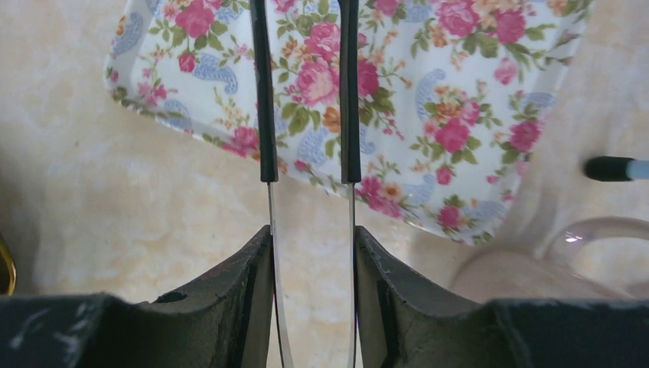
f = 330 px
Question: how far forward along the approach axis is the rose-patterned tray at <465, 59> relative to the finger tips
A rough figure will do. Don't use digits.
Answer: six inches

Question: What lateral offset do the fingertips have to make up to be aligned with the rose-patterned tray at <465, 59>? A rough figure will do. Don't use digits.
Answer: right four inches

Question: Sideways move to line up with the tall lilac mug at <503, 274>, please. A rough figure will do. Don't use digits.
Answer: right five inches

